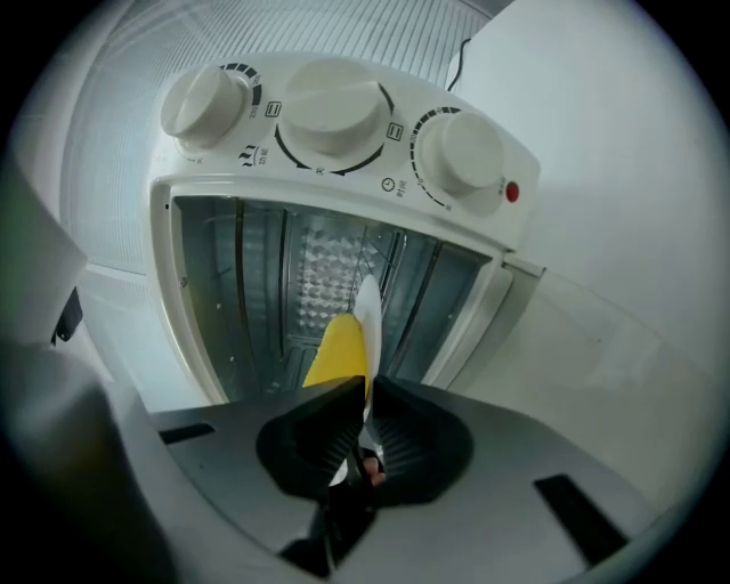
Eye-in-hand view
which farther point [261, 267] vs the red lamp: Point [261, 267].
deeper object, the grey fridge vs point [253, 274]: Can't see any grey fridge.
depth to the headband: Not in the image.
